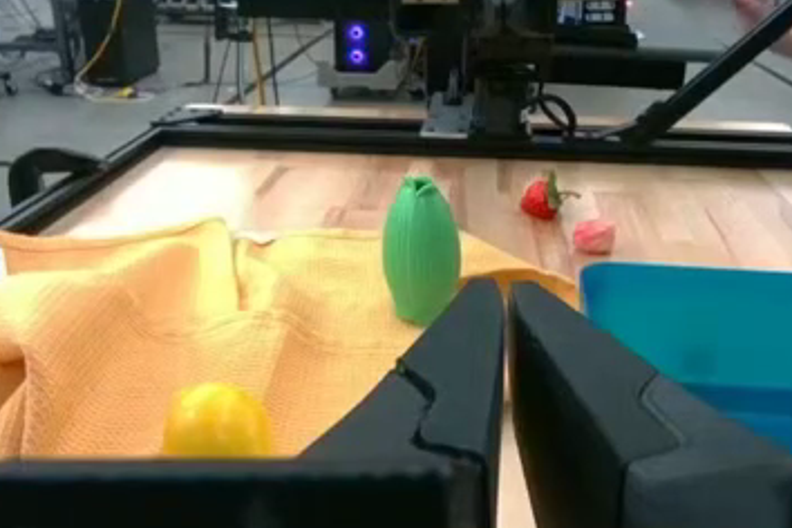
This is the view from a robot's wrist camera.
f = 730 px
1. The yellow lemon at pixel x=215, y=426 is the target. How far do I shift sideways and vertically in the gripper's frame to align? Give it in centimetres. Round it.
11 cm to the left, 15 cm down
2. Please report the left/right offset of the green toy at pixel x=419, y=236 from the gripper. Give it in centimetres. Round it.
2 cm to the left
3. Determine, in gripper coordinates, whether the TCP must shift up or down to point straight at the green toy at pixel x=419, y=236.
down
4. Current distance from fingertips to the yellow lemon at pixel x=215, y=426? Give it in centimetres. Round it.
25 cm
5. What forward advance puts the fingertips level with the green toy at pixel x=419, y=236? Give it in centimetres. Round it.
31 cm
